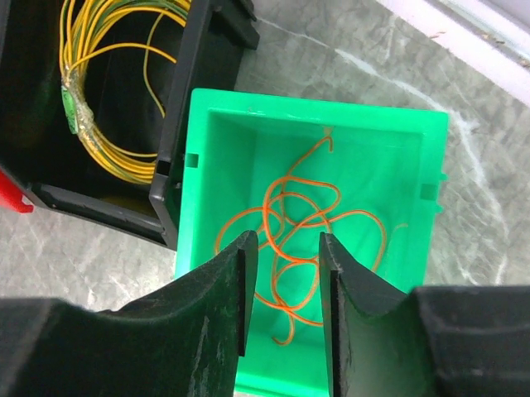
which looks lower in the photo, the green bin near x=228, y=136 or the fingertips The fingertips
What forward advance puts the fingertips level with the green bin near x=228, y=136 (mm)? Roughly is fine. Around 70 millimetres
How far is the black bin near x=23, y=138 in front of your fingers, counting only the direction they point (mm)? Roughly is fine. Around 83 millimetres
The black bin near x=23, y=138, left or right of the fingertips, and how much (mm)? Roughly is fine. 163 millimetres left
